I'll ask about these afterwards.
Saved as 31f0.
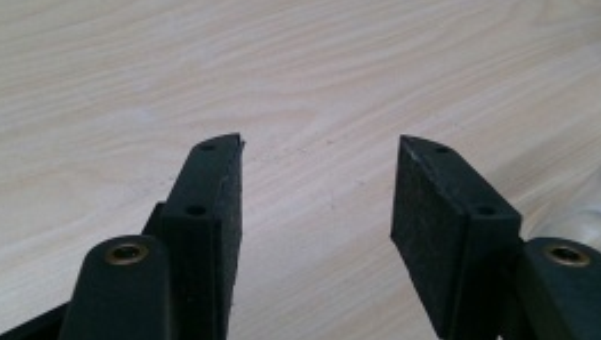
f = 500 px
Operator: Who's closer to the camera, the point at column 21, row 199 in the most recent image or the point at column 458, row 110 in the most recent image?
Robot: point at column 21, row 199 in the most recent image
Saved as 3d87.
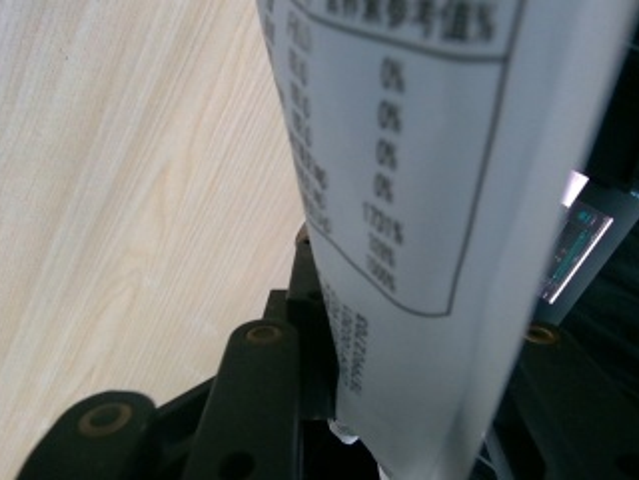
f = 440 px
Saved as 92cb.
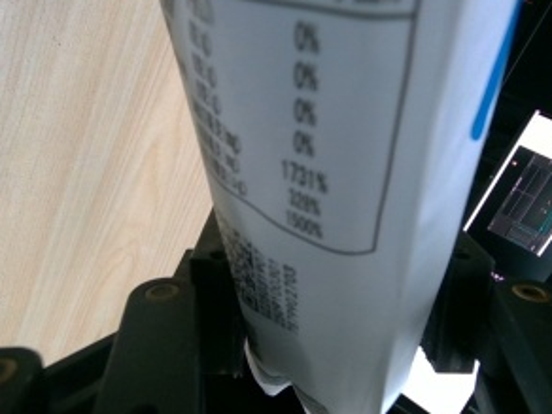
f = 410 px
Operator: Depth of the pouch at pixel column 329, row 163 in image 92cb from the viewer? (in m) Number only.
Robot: 0.048
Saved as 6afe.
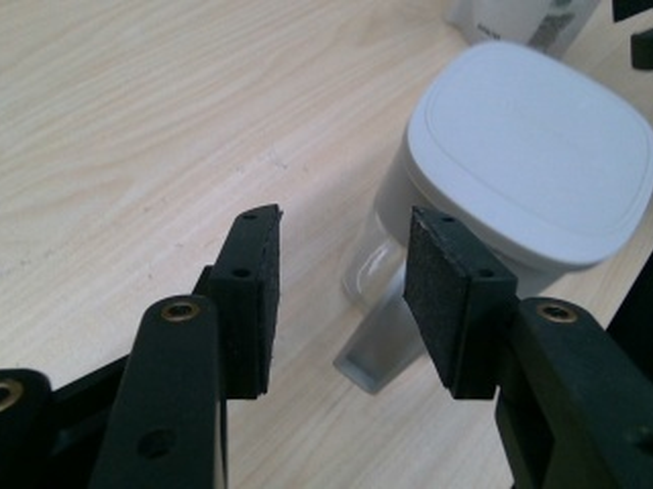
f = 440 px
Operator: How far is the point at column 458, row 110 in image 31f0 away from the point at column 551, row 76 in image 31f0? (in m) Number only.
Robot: 0.087
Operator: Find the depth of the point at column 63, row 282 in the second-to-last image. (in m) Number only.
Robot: 0.248
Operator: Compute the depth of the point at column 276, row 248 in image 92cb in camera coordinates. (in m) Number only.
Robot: 0.061
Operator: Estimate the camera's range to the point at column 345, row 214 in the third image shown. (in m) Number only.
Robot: 0.052
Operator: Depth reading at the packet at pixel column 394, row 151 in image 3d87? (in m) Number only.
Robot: 0.048
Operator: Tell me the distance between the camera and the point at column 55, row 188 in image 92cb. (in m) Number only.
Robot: 0.210
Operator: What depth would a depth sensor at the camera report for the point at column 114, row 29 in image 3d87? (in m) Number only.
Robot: 0.182
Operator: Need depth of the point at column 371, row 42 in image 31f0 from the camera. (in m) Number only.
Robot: 0.318
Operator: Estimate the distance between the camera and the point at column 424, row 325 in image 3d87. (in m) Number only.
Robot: 0.059
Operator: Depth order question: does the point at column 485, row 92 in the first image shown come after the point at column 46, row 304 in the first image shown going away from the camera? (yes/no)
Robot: Yes.
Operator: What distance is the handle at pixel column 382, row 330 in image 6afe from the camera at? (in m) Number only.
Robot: 0.151
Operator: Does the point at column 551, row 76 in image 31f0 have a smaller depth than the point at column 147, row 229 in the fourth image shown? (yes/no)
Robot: No.
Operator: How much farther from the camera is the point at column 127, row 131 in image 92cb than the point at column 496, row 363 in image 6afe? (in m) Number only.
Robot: 0.147
